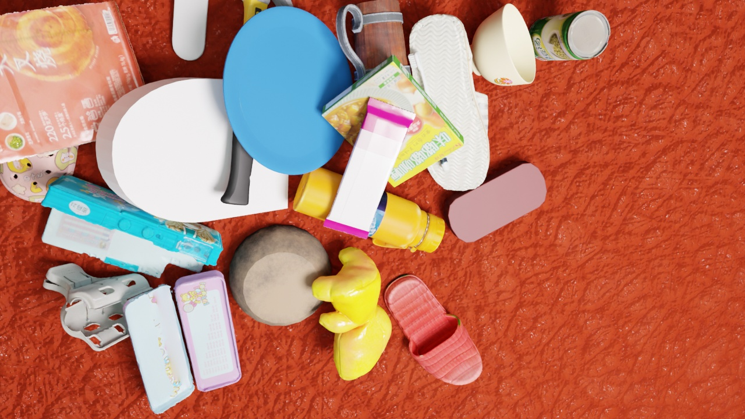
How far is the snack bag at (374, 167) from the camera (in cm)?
75.7
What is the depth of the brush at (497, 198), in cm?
88.4
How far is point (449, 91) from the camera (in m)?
0.782
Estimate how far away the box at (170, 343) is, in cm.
81.4
